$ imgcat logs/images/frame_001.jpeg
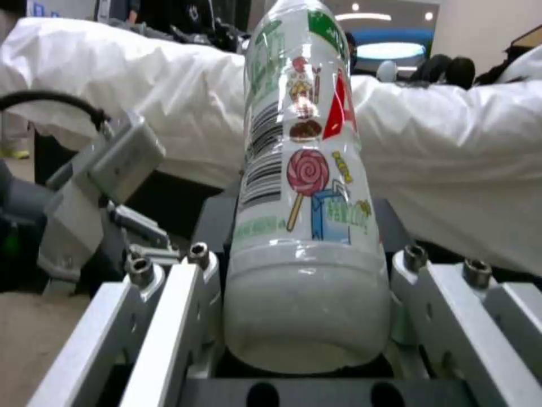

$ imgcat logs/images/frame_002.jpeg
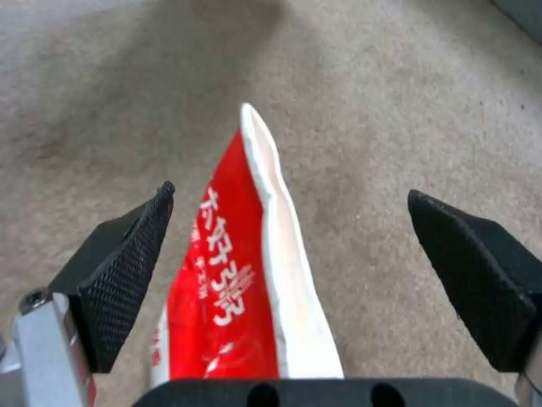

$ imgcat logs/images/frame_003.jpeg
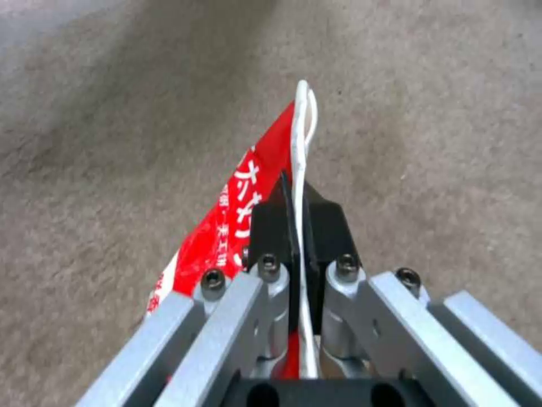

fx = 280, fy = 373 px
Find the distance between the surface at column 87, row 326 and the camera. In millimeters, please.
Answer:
139 mm
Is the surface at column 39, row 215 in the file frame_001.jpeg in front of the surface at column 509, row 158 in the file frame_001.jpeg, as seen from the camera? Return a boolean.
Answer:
true
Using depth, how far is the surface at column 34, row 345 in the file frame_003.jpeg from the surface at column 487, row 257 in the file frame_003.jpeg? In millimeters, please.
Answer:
245 mm
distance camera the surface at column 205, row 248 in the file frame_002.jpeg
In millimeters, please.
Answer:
156 mm
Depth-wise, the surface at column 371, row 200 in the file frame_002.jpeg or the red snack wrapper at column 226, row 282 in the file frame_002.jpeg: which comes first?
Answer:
the red snack wrapper at column 226, row 282 in the file frame_002.jpeg
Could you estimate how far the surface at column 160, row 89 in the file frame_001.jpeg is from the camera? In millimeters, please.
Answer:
599 mm
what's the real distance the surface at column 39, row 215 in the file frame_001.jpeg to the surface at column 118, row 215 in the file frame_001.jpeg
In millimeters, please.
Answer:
53 mm
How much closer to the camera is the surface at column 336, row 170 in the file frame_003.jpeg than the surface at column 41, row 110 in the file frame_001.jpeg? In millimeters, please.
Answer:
468 mm
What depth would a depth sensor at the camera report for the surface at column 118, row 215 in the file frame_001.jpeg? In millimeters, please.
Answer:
199 mm
